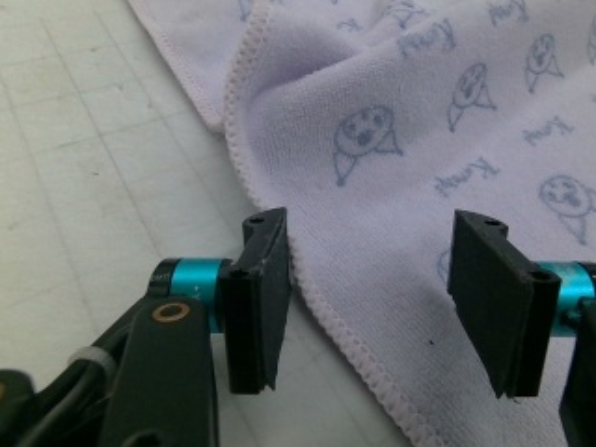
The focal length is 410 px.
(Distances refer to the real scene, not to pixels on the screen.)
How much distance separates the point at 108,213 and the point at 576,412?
4.67 inches

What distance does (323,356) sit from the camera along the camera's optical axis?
95 mm

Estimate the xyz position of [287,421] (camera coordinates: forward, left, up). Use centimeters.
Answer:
(9.1, 0.2, -4.4)

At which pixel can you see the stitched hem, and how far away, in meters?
(347, 326), 0.089 meters

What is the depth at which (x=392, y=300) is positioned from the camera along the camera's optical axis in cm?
9.4

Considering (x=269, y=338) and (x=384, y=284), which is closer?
(x=269, y=338)

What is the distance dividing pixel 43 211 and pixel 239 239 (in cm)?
5.4

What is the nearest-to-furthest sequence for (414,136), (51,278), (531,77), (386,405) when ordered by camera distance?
(386,405) → (51,278) → (414,136) → (531,77)

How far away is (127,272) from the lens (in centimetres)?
10.8

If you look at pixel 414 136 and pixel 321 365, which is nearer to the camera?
pixel 321 365

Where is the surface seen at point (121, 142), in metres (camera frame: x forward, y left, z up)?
(0.135, 0.056, 0.026)

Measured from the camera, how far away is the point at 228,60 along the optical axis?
0.16m

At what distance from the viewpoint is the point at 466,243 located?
86mm

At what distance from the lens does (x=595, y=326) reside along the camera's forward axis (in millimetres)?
59

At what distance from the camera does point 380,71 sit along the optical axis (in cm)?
12.0

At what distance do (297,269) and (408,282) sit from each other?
0.03 metres

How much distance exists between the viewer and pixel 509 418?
0.08 m

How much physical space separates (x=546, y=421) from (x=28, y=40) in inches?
8.10
